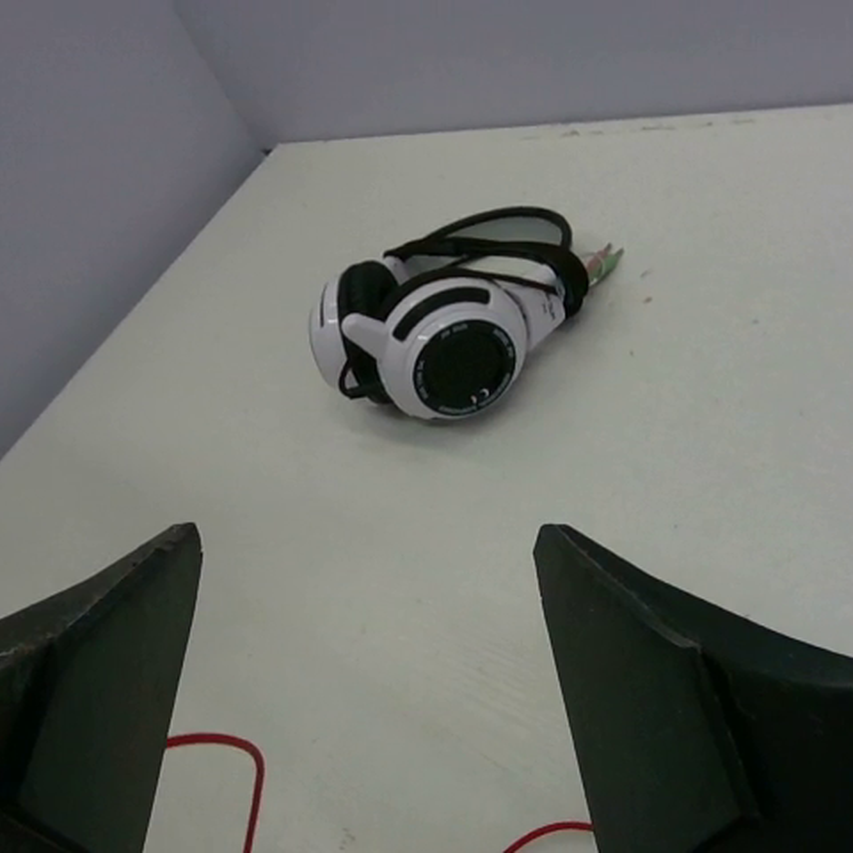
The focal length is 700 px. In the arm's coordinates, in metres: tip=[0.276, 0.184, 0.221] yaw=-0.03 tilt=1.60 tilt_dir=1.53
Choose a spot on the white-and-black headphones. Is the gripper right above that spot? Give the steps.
White-and-black headphones: pixel (434, 342)
Where the gripper would land: (597, 814)
Gap right in the image ≈ -0.024 m
Gap up in the image ≈ 0.235 m
Image right, in the arm's axes = (cos(yaw), sin(yaw)) = (cos(-0.03), sin(-0.03)) = (1.000, -0.030)
Image up, in the arm's axes = (-sin(yaw), cos(yaw)) = (0.030, 1.000)
Move = gap right · image right + gap up · image up = -0.024 · (1.000, -0.030) + 0.235 · (0.030, 1.000) = (-0.017, 0.236) m
Goal = tip + move = (0.276, 0.184) + (-0.017, 0.236) = (0.259, 0.420) m
Distance to move = √((-0.017)² + 0.236²) = 0.237 m
Lined up (within 0.02 m)? 0.237 ≥ 0.02, so no
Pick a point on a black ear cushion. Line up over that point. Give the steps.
Black ear cushion: pixel (368, 283)
Where the gripper would land: (597, 814)
Gap right in the image ≈ -0.060 m
Gap up in the image ≈ 0.297 m
Image right, in the arm's axes = (cos(yaw), sin(yaw)) = (cos(-0.03), sin(-0.03)) = (1.000, -0.030)
Image up, in the arm's axes = (-sin(yaw), cos(yaw)) = (0.030, 1.000)
Move = gap right · image right + gap up · image up = -0.060 · (1.000, -0.030) + 0.297 · (0.030, 1.000) = (-0.051, 0.299) m
Goal = tip + move = (0.276, 0.184) + (-0.051, 0.299) = (0.225, 0.483) m
Distance to move = √((-0.051)² + 0.299²) = 0.303 m
Already lined up (within 0.02 m)? 0.303 ≥ 0.02, so no
